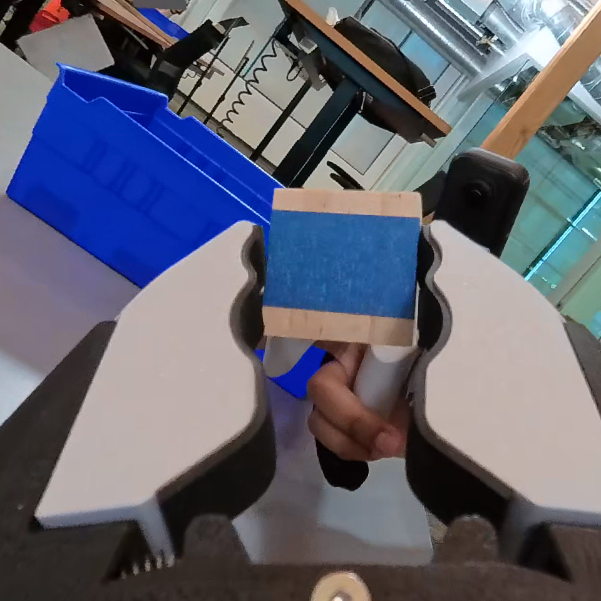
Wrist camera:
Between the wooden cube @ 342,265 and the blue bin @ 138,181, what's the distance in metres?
0.274
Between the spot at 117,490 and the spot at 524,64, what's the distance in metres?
5.011
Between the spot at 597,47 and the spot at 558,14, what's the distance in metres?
1.185
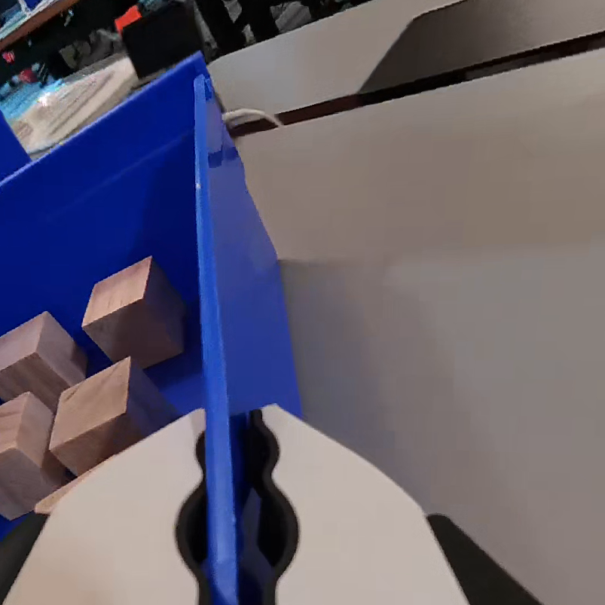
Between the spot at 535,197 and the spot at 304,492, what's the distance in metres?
0.228
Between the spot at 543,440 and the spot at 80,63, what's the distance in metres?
3.525
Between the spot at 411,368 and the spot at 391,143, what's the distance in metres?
0.187
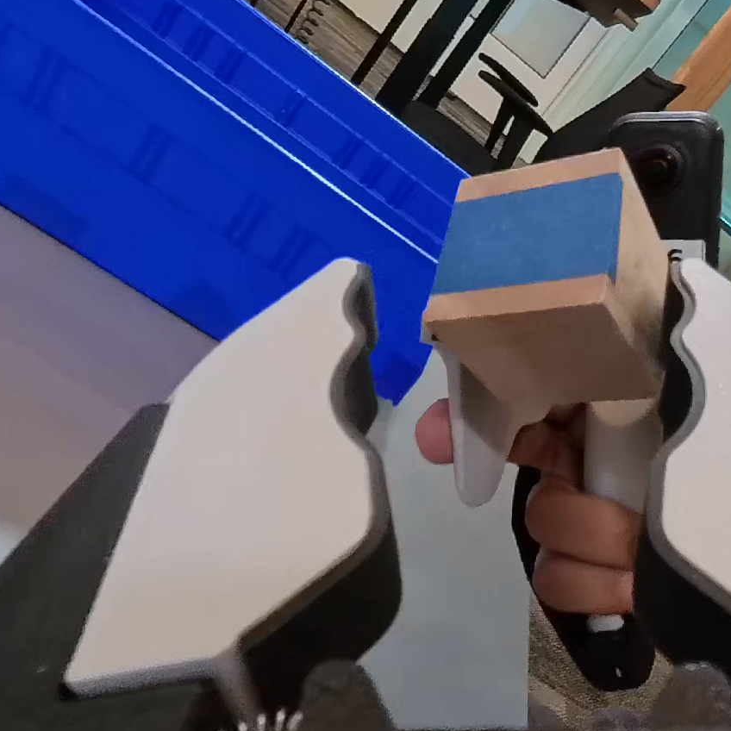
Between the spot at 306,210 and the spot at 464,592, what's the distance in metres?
0.181
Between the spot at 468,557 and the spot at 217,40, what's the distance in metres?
0.369
